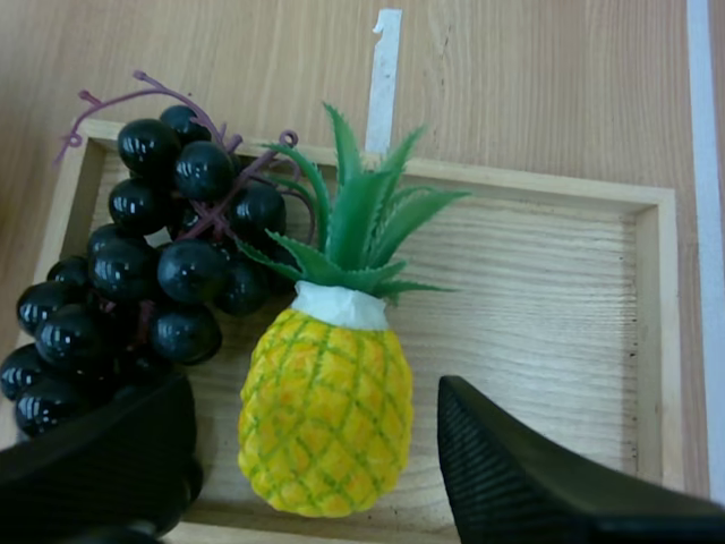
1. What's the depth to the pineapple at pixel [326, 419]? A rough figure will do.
5 inches.
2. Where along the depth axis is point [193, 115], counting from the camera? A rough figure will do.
7 inches.
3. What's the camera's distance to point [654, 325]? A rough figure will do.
7 inches.
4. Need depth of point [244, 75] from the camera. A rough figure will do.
9 inches.
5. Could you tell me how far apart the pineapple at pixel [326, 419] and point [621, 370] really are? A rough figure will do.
5 inches.
